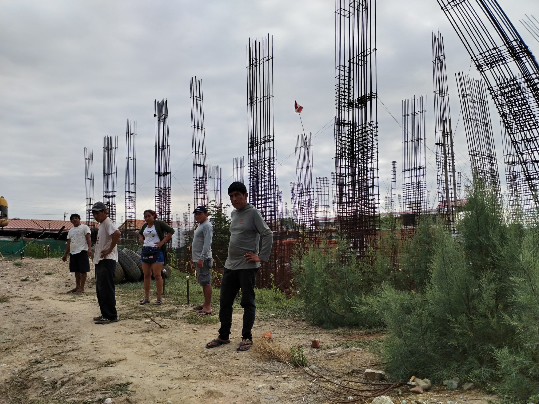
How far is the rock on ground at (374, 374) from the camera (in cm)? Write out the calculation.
Opposite edges: (364, 373), (385, 376)
Real span ~ 16.9 cm
Span in the image = sqrt((385 - 364)**2 + (376 - 373)**2) = 21 px
Focal length ~ 400 px
Distance = focal length * real span / span in the image = 400 * 16.9 / 21 = 321.9 cm
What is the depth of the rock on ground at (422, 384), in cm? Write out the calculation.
Opposite edges: (416, 384), (431, 384)
Real span ~ 11.1 cm
Span in the image = 431 - 416 = 15 px
Distance = focal length * real span / span in the image = 400 * 11.1 / 15 = 296.0 cm
